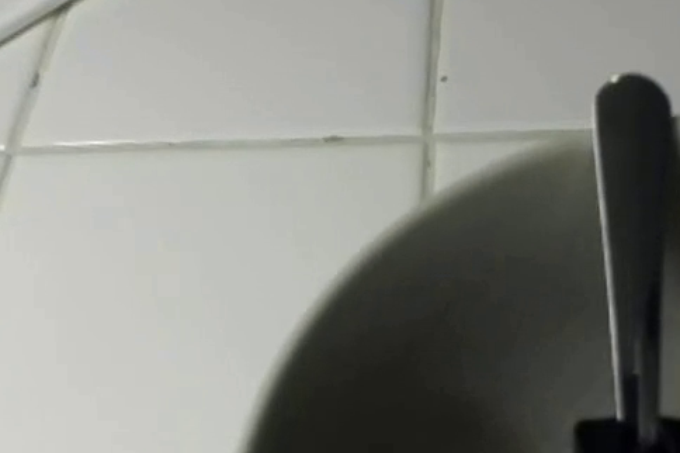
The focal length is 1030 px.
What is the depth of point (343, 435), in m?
0.168
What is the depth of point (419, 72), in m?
0.284
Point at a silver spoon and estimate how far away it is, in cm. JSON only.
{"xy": [631, 242], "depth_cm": 16.9}
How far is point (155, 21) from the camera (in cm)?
30.4
